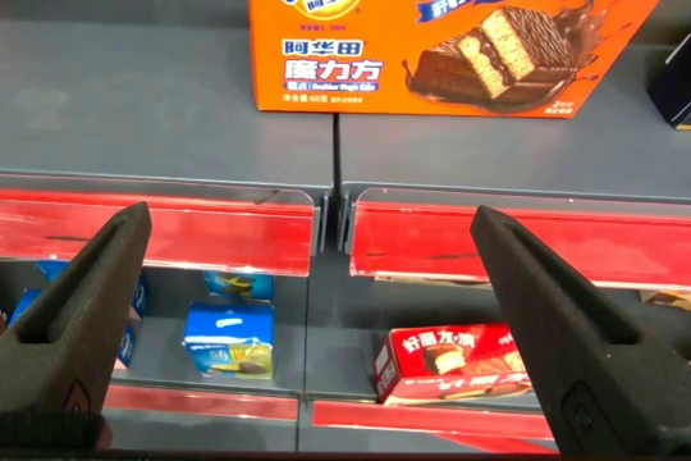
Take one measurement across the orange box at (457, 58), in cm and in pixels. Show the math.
Physical size ≈ 17.8 cm
Edge pixels: (254, 58), (614, 58)
Size in pixels = 614 - 254 = 360 px
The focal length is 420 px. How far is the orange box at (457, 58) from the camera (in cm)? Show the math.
Depth = focal length * physical size / size in pixels = 420 * 17.8 / 360 = 20.8 cm
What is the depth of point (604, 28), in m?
0.19
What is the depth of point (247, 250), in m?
0.22
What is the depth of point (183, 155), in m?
0.22
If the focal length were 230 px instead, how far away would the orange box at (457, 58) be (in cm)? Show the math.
Depth = focal length * physical size / size in pixels = 230 * 17.8 / 360 = 11.4 cm
